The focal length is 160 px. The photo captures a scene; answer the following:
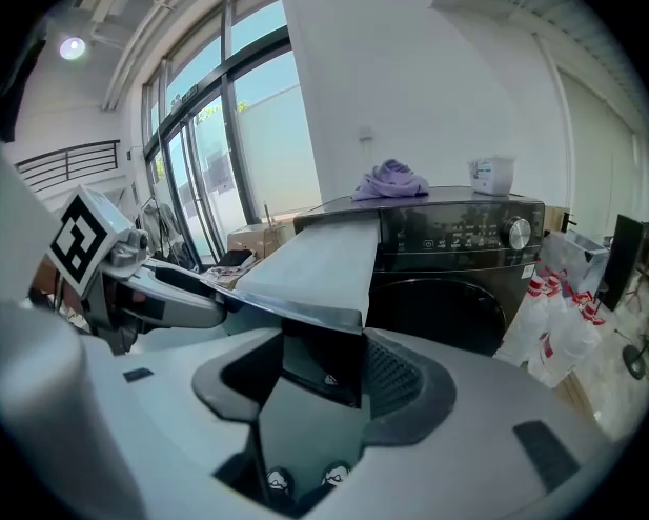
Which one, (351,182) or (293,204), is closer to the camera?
(351,182)

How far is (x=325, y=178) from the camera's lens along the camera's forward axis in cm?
101.1

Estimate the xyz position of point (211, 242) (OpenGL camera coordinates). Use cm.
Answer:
(-162.3, 23.7, -199.3)

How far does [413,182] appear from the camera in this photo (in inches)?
13.42

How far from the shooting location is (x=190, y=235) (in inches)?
84.38

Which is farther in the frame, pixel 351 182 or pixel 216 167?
pixel 216 167

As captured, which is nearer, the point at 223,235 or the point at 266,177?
the point at 266,177

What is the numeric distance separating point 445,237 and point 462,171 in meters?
0.992

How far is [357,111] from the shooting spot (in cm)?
76.8

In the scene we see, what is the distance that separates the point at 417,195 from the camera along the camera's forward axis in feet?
1.157

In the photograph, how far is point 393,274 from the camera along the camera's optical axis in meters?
0.309

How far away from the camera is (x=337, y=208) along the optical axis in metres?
0.349

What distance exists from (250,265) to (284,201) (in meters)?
0.722

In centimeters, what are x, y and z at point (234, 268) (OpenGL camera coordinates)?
(-65.3, -6.9, -105.4)

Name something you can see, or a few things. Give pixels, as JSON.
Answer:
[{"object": "drawer", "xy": [318, 257]}]

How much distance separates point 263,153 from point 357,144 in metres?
0.956

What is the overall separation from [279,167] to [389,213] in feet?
4.627

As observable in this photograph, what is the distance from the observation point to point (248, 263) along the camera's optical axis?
1.105 metres
